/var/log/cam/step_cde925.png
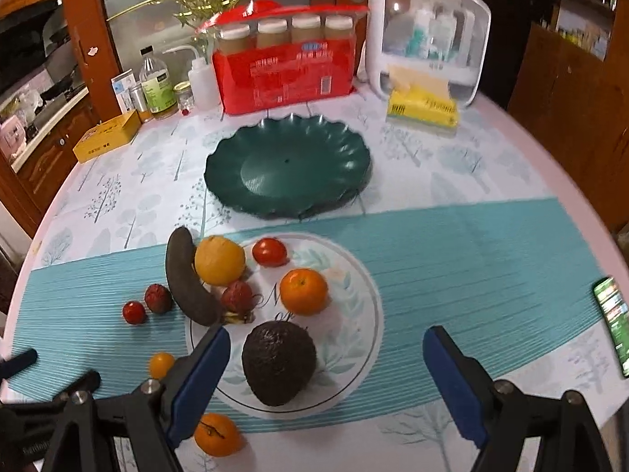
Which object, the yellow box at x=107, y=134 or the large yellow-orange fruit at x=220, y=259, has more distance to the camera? yellow box
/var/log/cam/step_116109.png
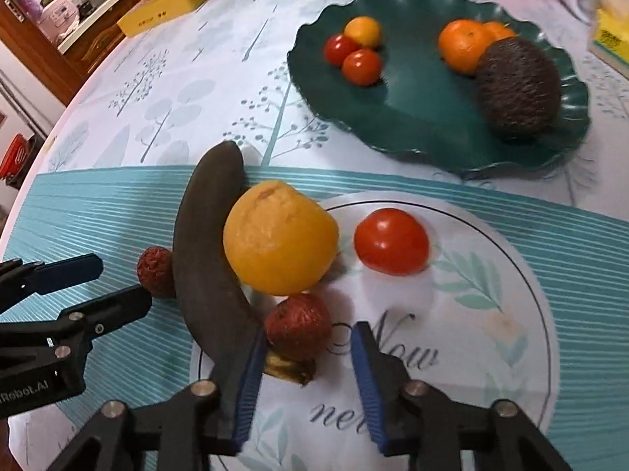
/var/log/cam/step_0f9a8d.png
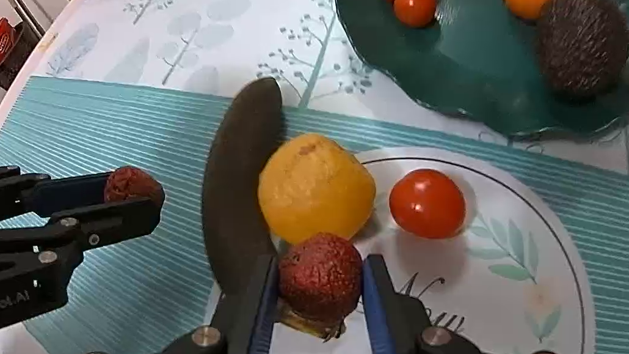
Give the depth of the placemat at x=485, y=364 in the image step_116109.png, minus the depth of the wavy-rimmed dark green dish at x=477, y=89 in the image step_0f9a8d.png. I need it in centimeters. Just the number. -7
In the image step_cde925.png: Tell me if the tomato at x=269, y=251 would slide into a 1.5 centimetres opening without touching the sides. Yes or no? no
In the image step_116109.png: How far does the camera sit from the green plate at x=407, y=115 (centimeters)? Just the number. 18
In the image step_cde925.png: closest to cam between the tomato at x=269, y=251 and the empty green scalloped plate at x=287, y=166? tomato
